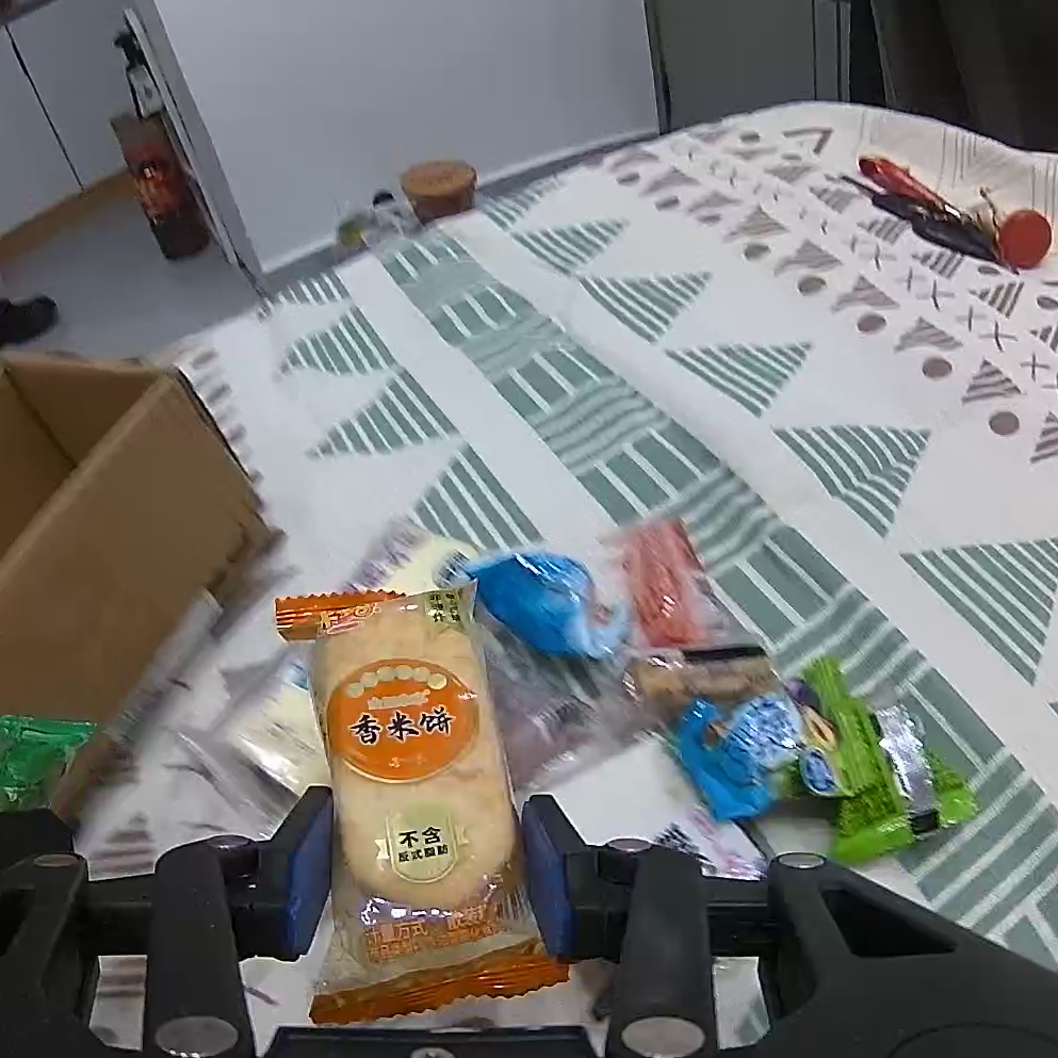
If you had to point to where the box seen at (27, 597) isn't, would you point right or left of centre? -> right
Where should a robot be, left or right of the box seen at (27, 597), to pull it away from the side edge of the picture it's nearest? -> right
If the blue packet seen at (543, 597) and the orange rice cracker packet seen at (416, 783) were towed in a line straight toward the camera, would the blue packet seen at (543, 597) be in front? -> no
